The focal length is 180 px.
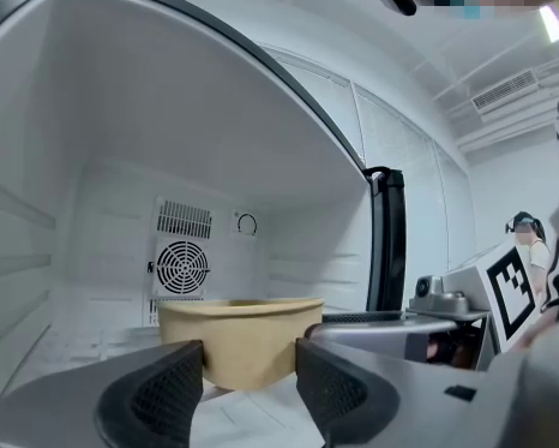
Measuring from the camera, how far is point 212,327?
0.242 feet

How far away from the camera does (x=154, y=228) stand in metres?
0.221

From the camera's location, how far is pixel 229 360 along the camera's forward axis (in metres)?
0.071

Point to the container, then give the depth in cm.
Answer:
(240, 334), 7.5 cm

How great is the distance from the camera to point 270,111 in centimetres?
14.9

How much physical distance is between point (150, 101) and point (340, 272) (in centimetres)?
30.8

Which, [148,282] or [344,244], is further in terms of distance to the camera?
[344,244]

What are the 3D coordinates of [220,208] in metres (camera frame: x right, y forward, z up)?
(-0.104, 0.311, 0.030)

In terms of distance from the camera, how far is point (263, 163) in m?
0.226

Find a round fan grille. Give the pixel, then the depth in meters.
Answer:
[181, 267], 0.234 meters

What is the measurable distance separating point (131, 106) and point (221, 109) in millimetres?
79

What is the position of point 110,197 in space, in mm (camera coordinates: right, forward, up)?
(-219, 179, 45)

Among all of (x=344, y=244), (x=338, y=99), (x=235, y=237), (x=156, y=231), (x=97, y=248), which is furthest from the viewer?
(x=338, y=99)

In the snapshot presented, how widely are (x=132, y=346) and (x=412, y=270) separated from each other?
3.933 ft

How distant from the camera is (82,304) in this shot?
128 millimetres

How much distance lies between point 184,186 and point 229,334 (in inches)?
10.06

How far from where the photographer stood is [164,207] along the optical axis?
237mm

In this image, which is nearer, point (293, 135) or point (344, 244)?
point (293, 135)

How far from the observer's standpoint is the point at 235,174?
250mm
